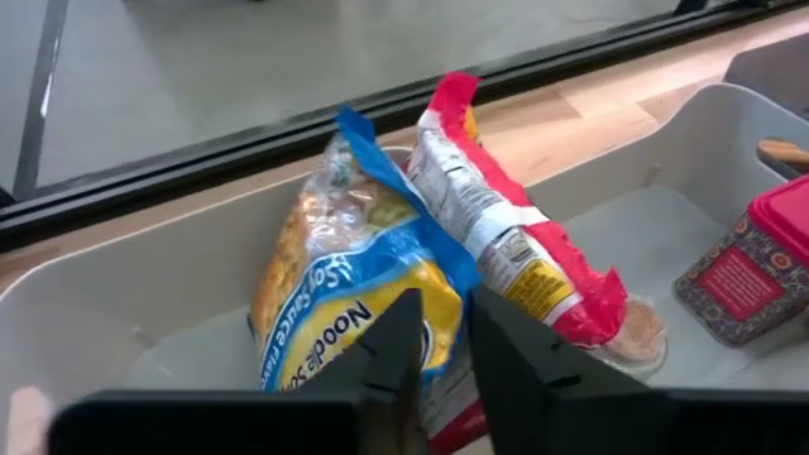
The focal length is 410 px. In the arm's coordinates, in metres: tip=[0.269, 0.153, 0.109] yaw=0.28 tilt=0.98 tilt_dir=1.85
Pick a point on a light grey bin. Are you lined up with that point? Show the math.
Light grey bin: at (121, 316)
Where the gripper would land if it went straight down: (443, 317)
Offset right in the image ≈ -0.167 m
Offset up in the image ≈ 0.043 m
Image right, in the arm's axes = (cos(yaw), sin(yaw)) = (cos(0.28), sin(0.28)) = (0.961, 0.276)
Image up, in the arm's axes = (-sin(yaw), cos(yaw)) = (-0.276, 0.961)
Move = offset right × image right + offset up × image up = -0.167 × (0.961, 0.276) + 0.043 × (-0.276, 0.961) = (-0.172, -0.005) m
Target = tip + move = (0.269, 0.153) + (-0.172, -0.005) = (0.097, 0.148) m
Length of the move = √((-0.172)² + (-0.005)²) = 0.172 m
Lined up (within 0.02 m)? 0.172 ≥ 0.02, so no
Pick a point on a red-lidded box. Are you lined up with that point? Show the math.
Red-lidded box: at (742, 288)
Where the gripper would land if it went straight down: (443, 317)
Offset right in the image ≈ 0.156 m
Offset up in the image ≈ 0.047 m
Image right, in the arm's axes = (cos(yaw), sin(yaw)) = (cos(0.28), sin(0.28)) = (0.961, 0.276)
Image up, in the arm's axes = (-sin(yaw), cos(yaw)) = (-0.276, 0.961)
Move = offset right × image right + offset up × image up = 0.156 × (0.961, 0.276) + 0.047 × (-0.276, 0.961) = (0.137, 0.088) m
Target = tip + move = (0.269, 0.153) + (0.137, 0.088) = (0.406, 0.241) m
Length of the move = √(0.137² + 0.088²) = 0.163 m
Lined up (within 0.02 m)? 0.163 ≥ 0.02, so no
